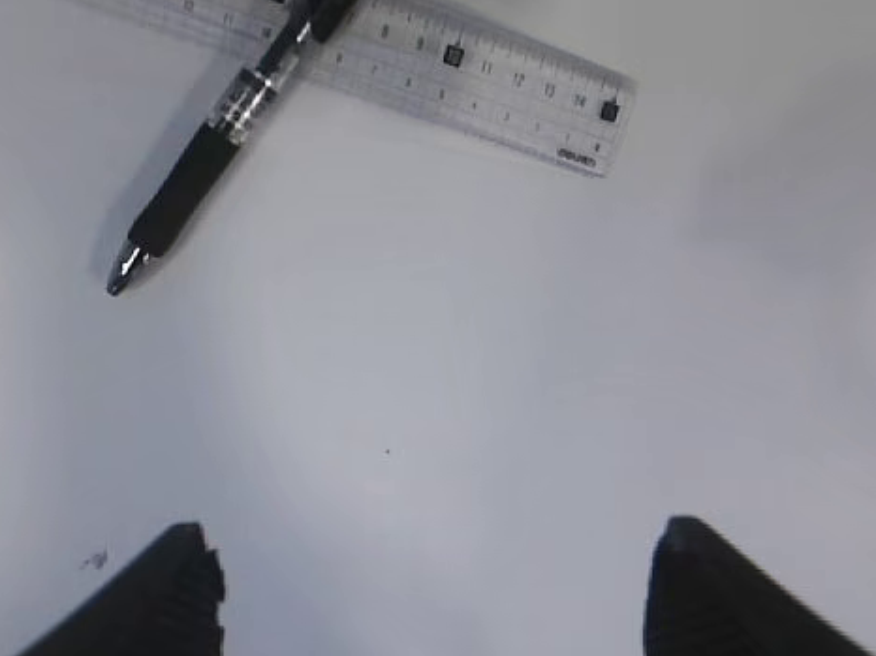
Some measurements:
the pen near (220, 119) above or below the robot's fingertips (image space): above
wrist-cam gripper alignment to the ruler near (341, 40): 2.1 cm left; 4.6 cm up
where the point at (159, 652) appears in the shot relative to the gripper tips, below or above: below
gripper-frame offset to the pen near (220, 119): 5.3 cm left; 2.8 cm up; 15.4 cm forward
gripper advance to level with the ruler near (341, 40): 16.8 cm
